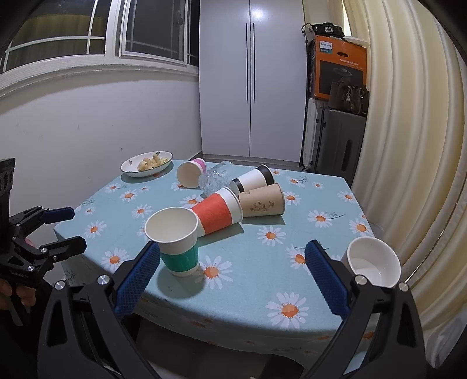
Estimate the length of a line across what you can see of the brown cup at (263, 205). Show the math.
Real span ~ 5.7 cm
Opposite edges: (258, 188), (266, 215)
Span in the image = sqrt((266 - 258)**2 + (215 - 188)**2) = 28 px
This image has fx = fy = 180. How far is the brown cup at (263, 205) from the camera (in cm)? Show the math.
Distance = focal length * real span / span in the image = 180 * 5.7 / 28 = 36.6 cm
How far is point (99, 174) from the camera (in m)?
0.723
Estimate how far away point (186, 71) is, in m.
1.272
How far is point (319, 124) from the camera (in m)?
1.127
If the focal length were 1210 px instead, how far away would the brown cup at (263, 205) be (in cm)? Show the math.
Distance = focal length * real span / span in the image = 1210 * 5.7 / 28 = 246.3 cm
